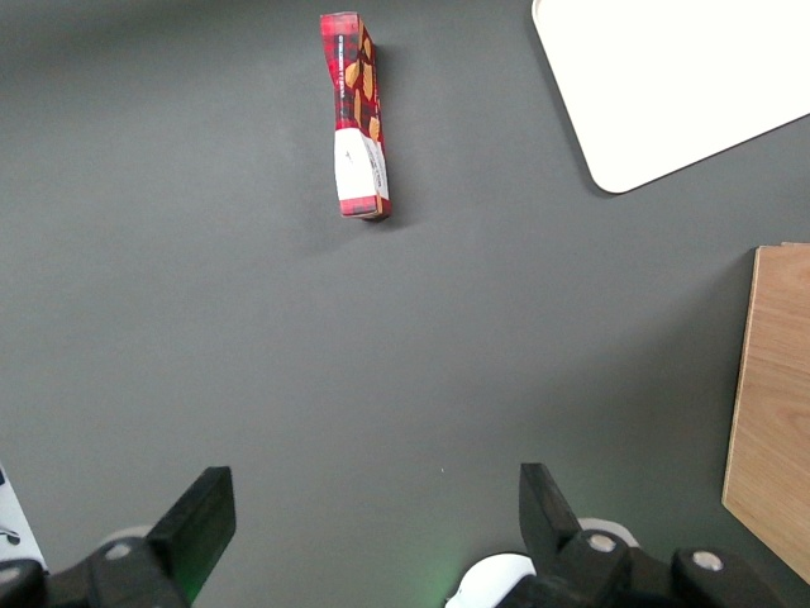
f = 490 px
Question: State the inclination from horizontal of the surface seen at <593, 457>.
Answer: roughly 0 degrees

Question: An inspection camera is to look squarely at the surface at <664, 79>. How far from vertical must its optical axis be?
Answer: roughly 0 degrees

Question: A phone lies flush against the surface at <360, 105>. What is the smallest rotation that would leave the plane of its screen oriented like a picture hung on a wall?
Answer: roughly 13 degrees

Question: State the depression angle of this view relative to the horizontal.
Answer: roughly 82 degrees

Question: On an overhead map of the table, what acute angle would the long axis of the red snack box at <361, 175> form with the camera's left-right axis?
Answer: roughly 84 degrees

